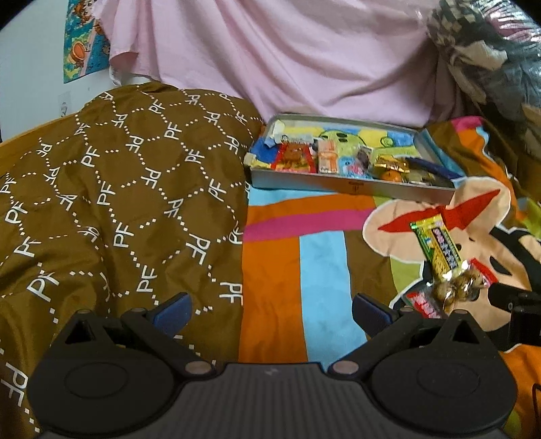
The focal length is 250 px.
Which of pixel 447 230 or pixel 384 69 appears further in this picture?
pixel 384 69

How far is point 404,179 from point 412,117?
299 millimetres

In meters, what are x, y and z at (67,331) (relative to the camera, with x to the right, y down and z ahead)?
(-0.075, 0.035, 0.063)

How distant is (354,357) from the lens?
0.065 m

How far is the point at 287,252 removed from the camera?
0.316 metres

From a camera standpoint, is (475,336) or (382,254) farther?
(382,254)

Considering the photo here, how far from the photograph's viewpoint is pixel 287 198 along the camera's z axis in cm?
38.7

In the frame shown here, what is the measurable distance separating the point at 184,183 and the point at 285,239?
157 millimetres

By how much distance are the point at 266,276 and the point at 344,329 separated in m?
0.110

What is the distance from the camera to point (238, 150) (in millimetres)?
386

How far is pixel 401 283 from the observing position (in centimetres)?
28.8

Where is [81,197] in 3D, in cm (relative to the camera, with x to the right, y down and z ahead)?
(-24.0, -4.6, 24.5)

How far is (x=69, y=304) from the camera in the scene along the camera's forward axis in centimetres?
15.0

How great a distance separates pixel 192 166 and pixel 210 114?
0.125 meters

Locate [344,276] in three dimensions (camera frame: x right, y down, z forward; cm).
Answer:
(8.8, 5.2, 29.5)

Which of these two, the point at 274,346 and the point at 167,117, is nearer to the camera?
the point at 274,346

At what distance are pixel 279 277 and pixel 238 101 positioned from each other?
0.371 meters

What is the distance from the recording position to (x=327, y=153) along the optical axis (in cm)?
41.0

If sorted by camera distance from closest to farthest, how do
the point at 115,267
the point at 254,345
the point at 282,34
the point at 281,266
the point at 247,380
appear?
the point at 247,380 < the point at 254,345 < the point at 115,267 < the point at 281,266 < the point at 282,34

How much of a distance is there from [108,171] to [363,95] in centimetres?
57.8

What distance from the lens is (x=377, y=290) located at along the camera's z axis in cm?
28.4

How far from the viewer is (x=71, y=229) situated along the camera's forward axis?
210 millimetres

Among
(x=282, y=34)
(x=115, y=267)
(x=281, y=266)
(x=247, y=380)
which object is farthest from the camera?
(x=282, y=34)
